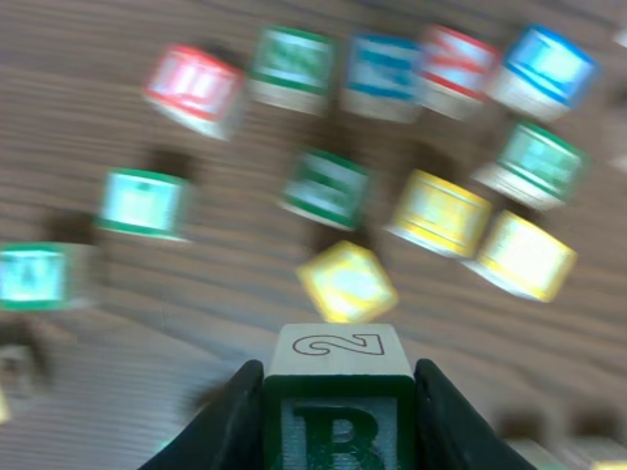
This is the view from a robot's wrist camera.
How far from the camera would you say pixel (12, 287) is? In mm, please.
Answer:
198 mm.
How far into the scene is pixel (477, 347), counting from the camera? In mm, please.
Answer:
228 mm.
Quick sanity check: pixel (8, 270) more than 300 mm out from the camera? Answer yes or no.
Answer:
No.
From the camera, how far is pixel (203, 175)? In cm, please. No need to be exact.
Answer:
23 cm.
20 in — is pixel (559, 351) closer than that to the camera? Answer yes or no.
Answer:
Yes.
